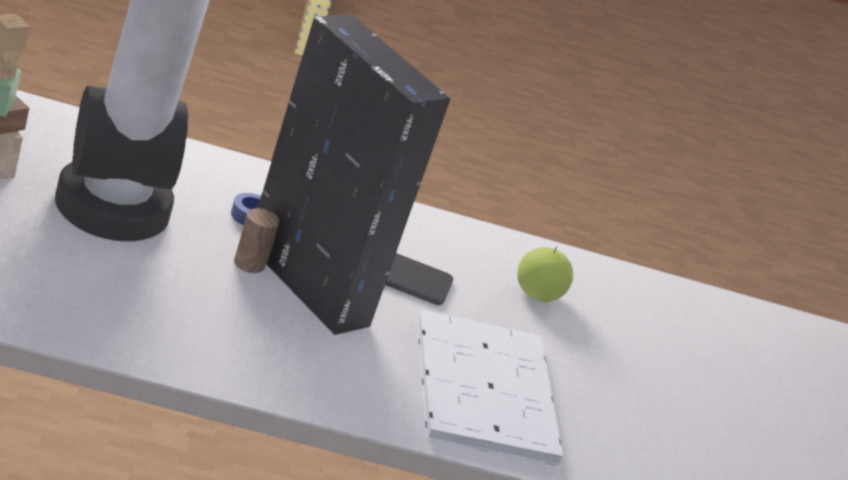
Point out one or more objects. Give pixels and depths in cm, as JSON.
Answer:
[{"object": "box", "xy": [348, 169], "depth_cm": 193.8}, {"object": "block", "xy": [13, 32], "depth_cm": 195.8}]

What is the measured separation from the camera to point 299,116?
6.529 feet

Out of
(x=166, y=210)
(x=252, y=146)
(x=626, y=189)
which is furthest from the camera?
(x=626, y=189)

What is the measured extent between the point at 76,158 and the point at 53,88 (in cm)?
181.4

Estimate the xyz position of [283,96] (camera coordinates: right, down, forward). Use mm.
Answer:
(-326, -333, 4046)

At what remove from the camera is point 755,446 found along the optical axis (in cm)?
207.1

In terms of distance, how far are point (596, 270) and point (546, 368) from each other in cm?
29.0

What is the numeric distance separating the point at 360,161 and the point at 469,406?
298 mm

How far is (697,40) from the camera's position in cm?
508.7

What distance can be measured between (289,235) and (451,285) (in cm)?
23.4

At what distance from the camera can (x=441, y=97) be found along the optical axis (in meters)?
1.872

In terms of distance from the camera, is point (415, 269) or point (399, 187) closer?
point (399, 187)

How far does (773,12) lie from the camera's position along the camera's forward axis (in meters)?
5.467

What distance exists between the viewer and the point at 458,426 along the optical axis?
1903 millimetres

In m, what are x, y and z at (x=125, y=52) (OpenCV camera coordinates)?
(-0.327, -0.206, 1.912)

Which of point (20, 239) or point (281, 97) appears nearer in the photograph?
point (20, 239)

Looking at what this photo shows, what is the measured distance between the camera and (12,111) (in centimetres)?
202.8

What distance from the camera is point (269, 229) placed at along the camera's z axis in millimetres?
2026
